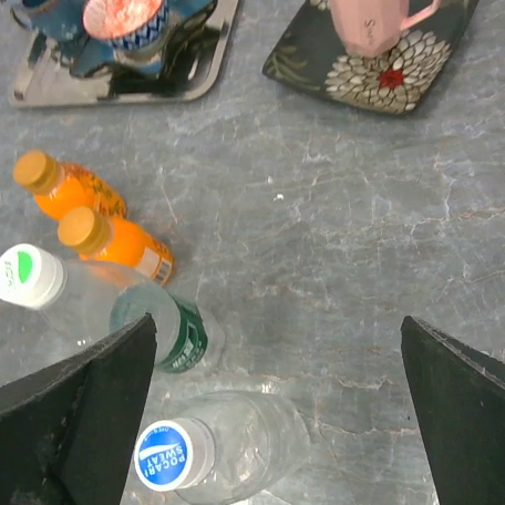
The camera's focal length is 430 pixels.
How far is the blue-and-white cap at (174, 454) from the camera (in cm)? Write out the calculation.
Physical span ≈ 2.8 cm
Edge pixels: (174, 420), (174, 488)
Span in pixels = 488 - 420 = 68 px
Distance from the camera = focal length · physical span / span in pixels = 430 · 2.8 / 68 = 17.7 cm
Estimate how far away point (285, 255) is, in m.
0.442
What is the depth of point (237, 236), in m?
0.464
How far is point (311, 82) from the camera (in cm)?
48.9
